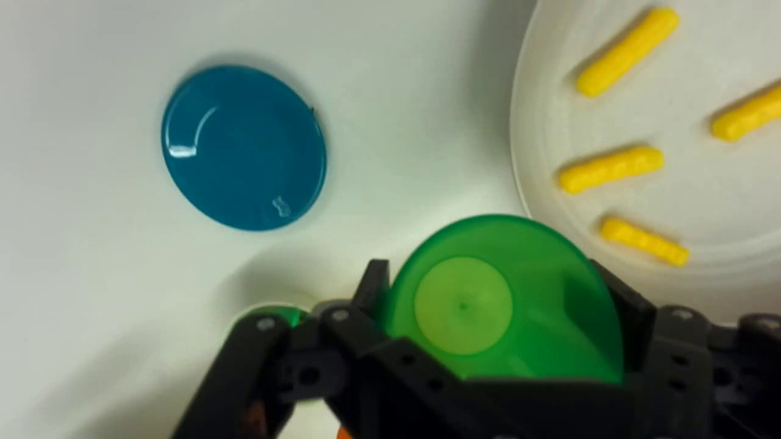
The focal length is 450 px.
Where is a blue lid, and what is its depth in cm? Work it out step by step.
Pixel: (243, 146)
Endpoints: (169, 100), (318, 196)
Size in the image = sqrt((318 - 169)**2 + (196 - 100)**2) = 177 px
Physical size ~ 9.9 cm
Depth = focal length * physical size / size in the image = 450 * 9.9 / 177 = 25.2 cm
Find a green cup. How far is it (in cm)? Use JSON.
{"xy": [463, 305], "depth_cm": 15.7}
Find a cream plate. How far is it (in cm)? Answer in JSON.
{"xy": [719, 189], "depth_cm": 25.4}
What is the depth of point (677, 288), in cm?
26.8
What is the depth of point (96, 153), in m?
0.277
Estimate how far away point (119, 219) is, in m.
0.294
